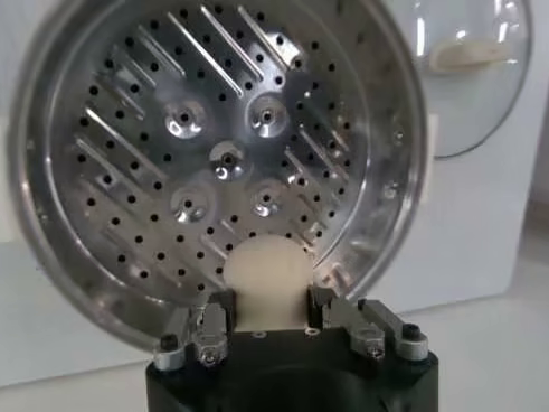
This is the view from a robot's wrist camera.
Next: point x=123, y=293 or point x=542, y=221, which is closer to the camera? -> Point x=123, y=293.
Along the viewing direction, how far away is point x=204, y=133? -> Point x=204, y=133 sits about 12.1 inches away.
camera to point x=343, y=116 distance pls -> It's roughly 13.6 inches from the lens.
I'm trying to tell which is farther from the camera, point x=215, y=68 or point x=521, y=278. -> point x=521, y=278
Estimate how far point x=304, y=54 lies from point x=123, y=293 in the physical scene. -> The distance is about 9.9 inches.
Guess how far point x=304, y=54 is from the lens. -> I'd say 12.5 inches.
